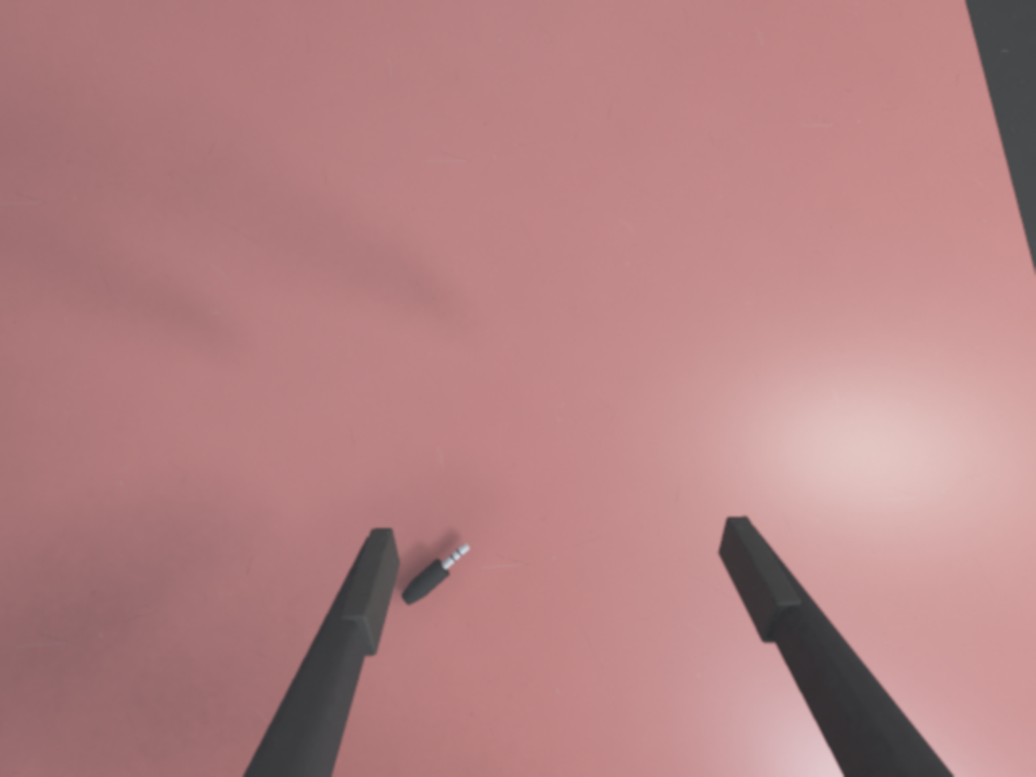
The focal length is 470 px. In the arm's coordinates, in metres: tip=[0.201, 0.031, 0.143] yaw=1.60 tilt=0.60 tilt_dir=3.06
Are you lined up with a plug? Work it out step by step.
Plug: pixel (431, 577)
Spot straight below the gripper: (532, 503)
Error right in the picture ≈ -0.046 m
Error up in the picture ≈ -0.028 m
Picture right, in the arm's axes = (cos(yaw), sin(yaw)) = (cos(1.60), sin(1.60)) = (-0.029, 1.000)
Picture up, in the arm's axes = (-sin(yaw), cos(yaw)) = (-1.000, -0.029)
Move = error right * picture right + error up * picture up = -0.046 * (-0.029, 1.000) + (-0.028) * (-1.000, -0.029) = (0.029, -0.045) m
New position = tip + move = (0.201, 0.031) + (0.029, -0.045) = (0.230, -0.014) m
Distance to move = sqrt(0.029^2 + (-0.045)^2) = 0.054 m
Lined up (within 0.02 m)? 0.054 >= 0.02, so no
